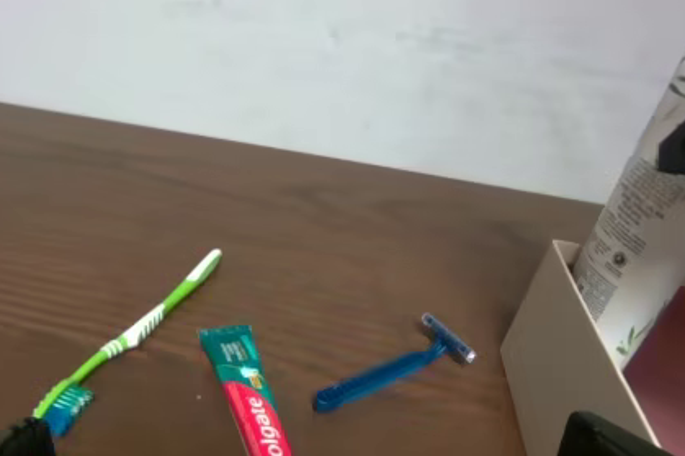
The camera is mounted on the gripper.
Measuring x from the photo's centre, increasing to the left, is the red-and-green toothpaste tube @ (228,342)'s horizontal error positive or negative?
positive
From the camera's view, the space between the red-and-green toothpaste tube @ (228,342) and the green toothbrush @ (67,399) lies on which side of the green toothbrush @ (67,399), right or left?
right
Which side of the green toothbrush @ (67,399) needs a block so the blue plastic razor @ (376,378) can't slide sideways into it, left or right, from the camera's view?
right
